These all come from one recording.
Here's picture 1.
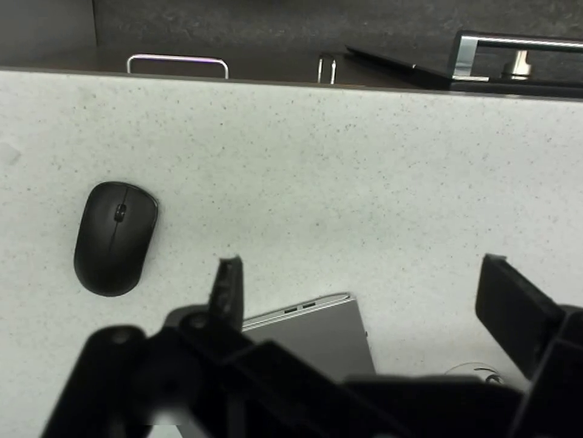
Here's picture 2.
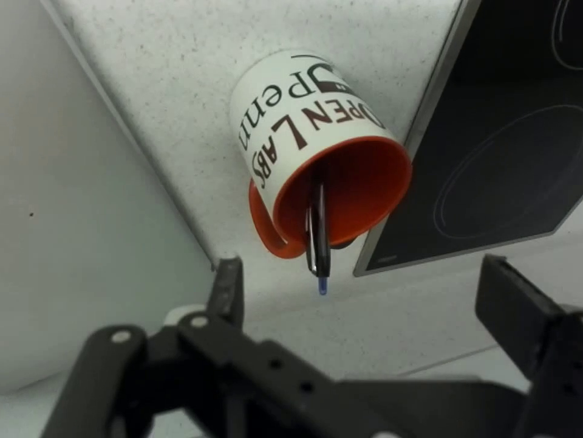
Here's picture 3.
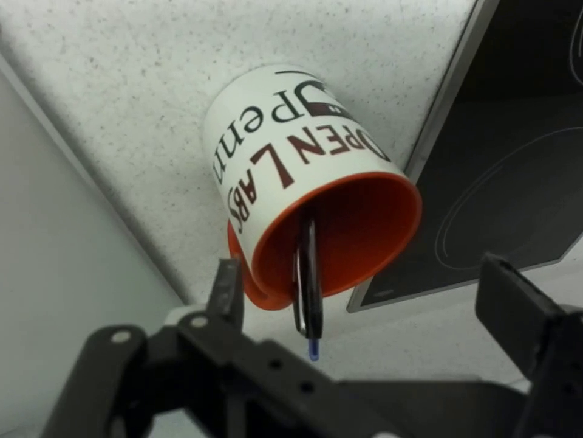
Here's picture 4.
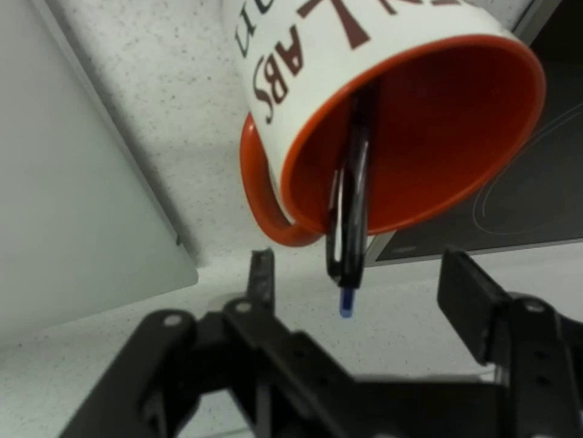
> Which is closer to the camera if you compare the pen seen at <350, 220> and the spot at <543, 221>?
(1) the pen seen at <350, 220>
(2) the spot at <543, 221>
(1)
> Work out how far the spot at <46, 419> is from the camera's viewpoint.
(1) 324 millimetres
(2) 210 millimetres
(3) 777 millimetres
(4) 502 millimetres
(1)
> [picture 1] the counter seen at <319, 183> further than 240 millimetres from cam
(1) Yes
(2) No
(1)
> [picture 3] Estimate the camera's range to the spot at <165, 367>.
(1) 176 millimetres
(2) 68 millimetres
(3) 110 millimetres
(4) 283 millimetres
(3)
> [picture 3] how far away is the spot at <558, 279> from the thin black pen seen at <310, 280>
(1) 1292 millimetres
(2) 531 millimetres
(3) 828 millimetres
(2)
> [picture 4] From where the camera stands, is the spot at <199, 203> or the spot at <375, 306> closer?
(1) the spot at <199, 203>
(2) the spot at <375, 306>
(1)
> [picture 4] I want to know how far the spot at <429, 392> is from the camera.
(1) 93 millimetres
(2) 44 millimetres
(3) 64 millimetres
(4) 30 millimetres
(1)
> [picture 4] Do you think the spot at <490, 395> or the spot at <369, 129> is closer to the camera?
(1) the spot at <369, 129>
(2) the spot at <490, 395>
(2)
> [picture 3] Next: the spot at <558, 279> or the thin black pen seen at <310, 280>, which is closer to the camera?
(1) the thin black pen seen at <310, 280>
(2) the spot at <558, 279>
(1)
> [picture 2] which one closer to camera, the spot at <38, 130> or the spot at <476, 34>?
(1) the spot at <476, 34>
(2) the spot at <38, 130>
(2)
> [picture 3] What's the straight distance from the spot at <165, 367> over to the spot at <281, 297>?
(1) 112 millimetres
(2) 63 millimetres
(1)
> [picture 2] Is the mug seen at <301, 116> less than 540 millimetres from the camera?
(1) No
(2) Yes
(2)
